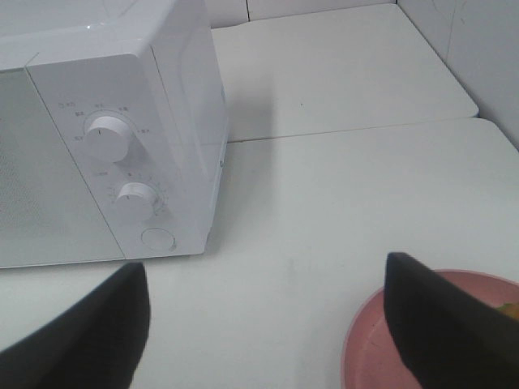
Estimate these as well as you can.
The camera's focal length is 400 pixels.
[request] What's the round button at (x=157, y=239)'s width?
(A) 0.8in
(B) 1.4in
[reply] B
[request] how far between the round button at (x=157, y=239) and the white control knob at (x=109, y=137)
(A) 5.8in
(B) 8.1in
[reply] A
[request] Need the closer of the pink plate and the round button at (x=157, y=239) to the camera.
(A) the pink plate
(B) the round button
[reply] A
